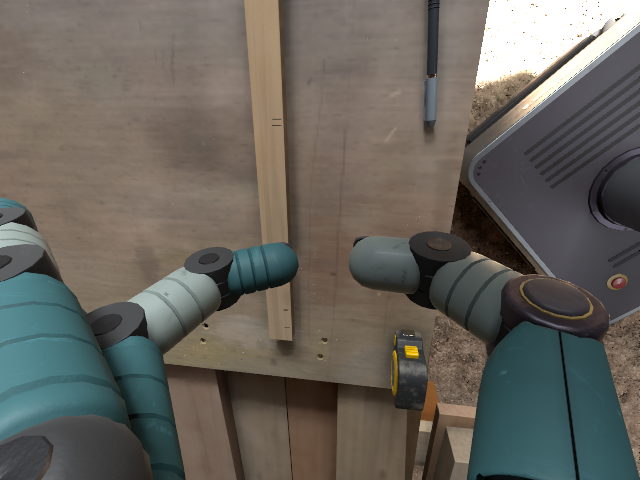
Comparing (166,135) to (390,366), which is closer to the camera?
(166,135)

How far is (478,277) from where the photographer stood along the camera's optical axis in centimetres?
13.7

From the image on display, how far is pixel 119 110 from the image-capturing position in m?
0.345

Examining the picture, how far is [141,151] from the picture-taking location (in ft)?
1.179

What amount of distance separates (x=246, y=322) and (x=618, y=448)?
0.402m

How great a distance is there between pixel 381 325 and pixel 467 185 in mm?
599

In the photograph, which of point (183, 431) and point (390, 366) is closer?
point (390, 366)

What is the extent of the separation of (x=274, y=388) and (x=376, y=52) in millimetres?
516

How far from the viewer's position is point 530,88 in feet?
2.711

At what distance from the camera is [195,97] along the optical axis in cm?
32.9

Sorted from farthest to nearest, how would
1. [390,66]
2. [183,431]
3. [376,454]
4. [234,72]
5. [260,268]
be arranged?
[183,431] → [376,454] → [234,72] → [390,66] → [260,268]

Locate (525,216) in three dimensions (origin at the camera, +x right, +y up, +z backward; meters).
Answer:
(0.527, 0.060, -0.792)

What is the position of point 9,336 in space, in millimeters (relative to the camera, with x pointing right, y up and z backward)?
(-68, -21, -67)

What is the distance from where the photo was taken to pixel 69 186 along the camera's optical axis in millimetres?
389

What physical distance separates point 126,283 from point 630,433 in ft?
6.576

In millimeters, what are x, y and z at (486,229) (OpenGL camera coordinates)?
(592, 37, -1097)

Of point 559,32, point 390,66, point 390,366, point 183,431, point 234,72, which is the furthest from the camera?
point 559,32

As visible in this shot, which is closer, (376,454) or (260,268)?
(260,268)

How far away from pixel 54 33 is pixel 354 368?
52.7 centimetres

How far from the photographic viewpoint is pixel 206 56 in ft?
1.025

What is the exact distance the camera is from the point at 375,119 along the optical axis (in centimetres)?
31.3

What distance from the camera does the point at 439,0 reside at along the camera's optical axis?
0.871 ft

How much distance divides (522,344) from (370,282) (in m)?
0.076
